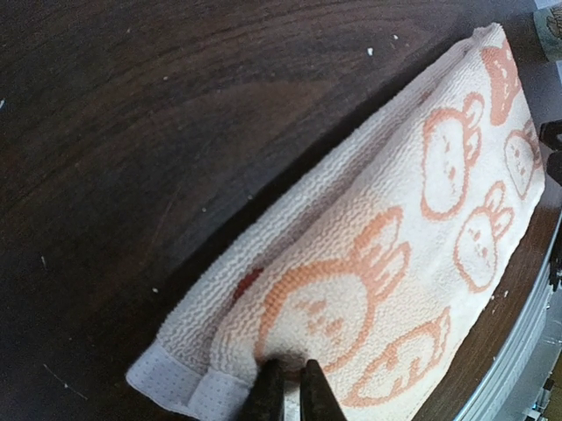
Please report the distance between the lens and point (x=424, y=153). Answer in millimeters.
97mm
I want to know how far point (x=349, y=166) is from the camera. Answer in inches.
3.7in
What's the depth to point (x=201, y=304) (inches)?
3.0in
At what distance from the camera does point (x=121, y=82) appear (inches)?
2.6in
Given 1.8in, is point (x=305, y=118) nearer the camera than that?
no
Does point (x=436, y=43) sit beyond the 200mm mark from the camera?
no
